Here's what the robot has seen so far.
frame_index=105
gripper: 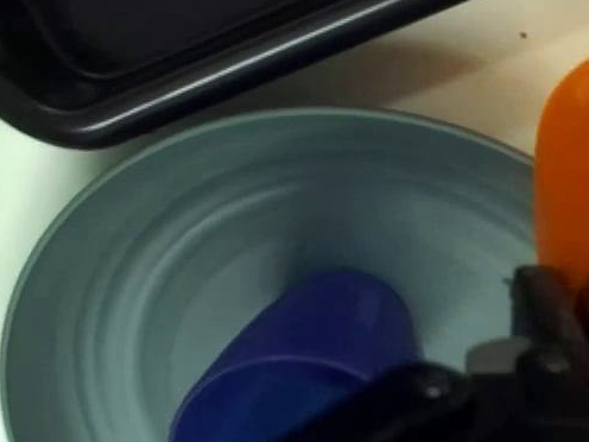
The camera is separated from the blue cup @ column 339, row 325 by 10 inches.
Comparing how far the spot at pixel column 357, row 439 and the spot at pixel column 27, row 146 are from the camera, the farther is the spot at pixel column 27, row 146.
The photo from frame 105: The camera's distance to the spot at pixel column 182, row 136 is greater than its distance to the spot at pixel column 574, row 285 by 5 inches.
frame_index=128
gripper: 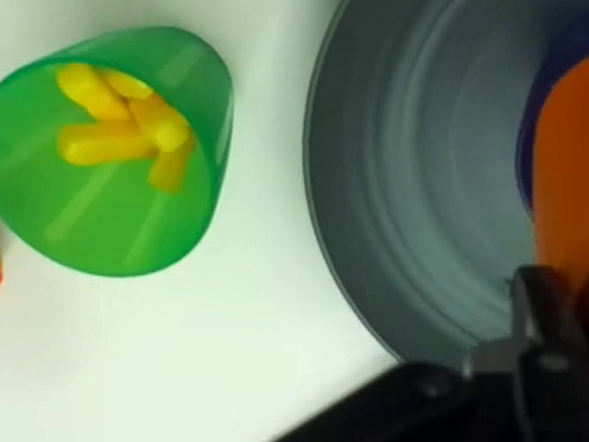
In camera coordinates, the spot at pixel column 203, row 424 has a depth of 17 inches.
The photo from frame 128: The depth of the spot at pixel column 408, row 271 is 14 inches.
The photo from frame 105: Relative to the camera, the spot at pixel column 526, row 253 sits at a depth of 12 inches.
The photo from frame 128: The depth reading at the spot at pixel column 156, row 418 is 17 inches.
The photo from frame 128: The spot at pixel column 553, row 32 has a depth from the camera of 12 inches.
